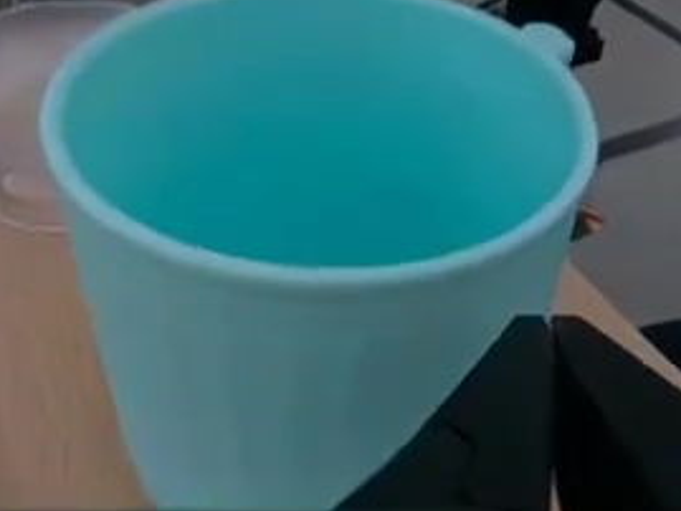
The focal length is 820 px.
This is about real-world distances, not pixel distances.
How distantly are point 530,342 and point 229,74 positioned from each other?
0.098 metres

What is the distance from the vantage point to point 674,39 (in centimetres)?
250.1

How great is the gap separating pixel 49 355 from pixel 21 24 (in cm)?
8.2

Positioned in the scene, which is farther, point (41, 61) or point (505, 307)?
point (41, 61)

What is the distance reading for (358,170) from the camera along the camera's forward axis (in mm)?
181

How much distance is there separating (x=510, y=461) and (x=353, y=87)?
0.119 m

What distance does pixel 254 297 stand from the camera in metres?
0.107

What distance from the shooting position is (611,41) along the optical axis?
2466 millimetres

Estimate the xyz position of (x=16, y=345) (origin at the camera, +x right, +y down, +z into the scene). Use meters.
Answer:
(-0.079, 0.022, 0.222)

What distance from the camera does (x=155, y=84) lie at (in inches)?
6.25

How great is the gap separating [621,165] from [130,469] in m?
1.928

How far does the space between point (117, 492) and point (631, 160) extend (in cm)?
196.7

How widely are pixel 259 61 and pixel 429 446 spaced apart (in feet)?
0.377

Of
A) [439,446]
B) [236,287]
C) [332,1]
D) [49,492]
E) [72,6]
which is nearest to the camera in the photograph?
[439,446]

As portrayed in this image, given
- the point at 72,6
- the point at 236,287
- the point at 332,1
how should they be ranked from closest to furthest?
the point at 236,287, the point at 332,1, the point at 72,6

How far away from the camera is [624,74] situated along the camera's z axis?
2301 mm

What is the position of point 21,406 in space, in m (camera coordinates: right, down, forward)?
(-0.072, 0.035, 0.208)

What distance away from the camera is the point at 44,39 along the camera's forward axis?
0.220 metres

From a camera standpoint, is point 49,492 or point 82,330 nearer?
point 49,492

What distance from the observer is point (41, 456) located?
19.8 centimetres

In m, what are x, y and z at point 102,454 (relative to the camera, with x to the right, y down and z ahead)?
(-0.052, 0.044, 0.198)

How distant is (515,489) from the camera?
62 mm
